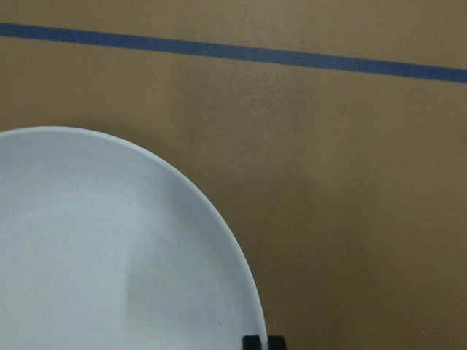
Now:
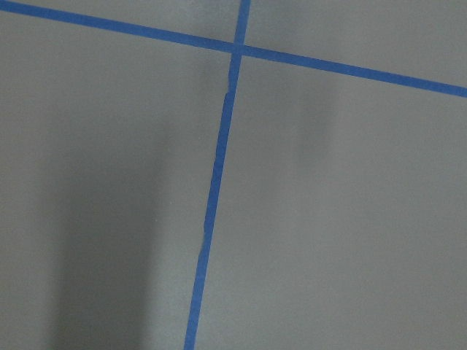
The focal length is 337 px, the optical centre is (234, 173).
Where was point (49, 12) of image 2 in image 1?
[210, 46]
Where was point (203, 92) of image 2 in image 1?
[445, 143]
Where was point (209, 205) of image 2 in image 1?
out of view
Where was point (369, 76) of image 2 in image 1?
out of view
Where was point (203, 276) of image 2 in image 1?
out of view
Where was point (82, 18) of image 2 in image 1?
[256, 52]
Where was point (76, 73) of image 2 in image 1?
[252, 126]
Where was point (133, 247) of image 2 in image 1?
out of view
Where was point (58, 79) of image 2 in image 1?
[227, 137]
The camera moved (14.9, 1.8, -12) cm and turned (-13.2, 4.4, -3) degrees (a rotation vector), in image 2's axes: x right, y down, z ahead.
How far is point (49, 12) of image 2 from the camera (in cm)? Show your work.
Match in image 1: (210, 46)
Lens distortion: small
Without the rotation = (210, 46) rotated by (13.2, -4.4, 3) degrees = (189, -57)
Disparity in x = 189 - 49 = 140 px
Pixels from centre = 189 - 234 = -45 px
Depth = (focal length × move right - pixels from centre × move ahead) / disparity = (337 × 14.9 - (-45) × (-12)) / 140 = (5021.3 - 540) / 140 = 4481.3 / 140 = 32.0 cm
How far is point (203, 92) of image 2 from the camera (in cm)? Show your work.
Match in image 1: (445, 143)
Lens distortion: small
Without the rotation = (445, 143) rotated by (13.2, -4.4, 3) degrees = (422, 76)
Disparity in x = 422 - 203 = 219 px
Pixels from centre = 422 - 234 = 188 px
Depth = (focal length × move right - pixels from centre × move ahead) / disparity = (337 × 14.9 - 188 × (-12)) / 219 = (5021.3 - (-2256)) / 219 = 7277.3 / 219 = 33.2 cm
